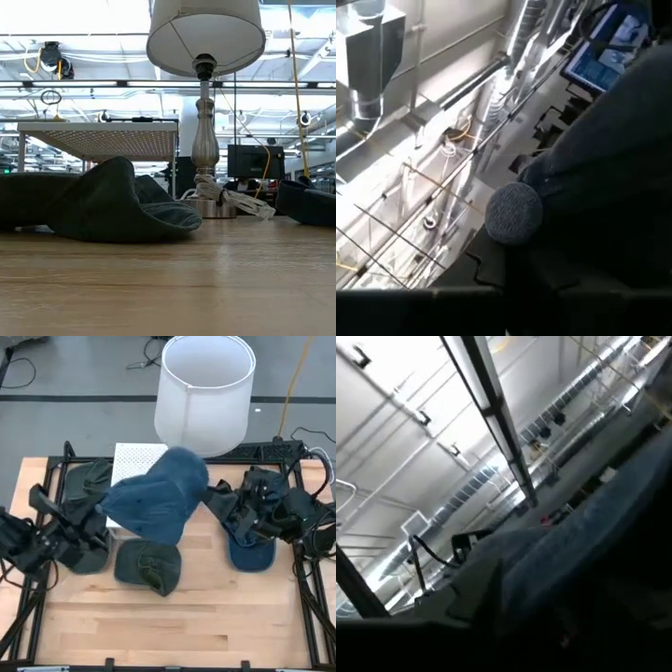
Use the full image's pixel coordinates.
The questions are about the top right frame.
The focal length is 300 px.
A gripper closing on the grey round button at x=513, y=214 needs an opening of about 1.6 centimetres.
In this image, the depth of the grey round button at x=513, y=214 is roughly 8.5 centimetres.
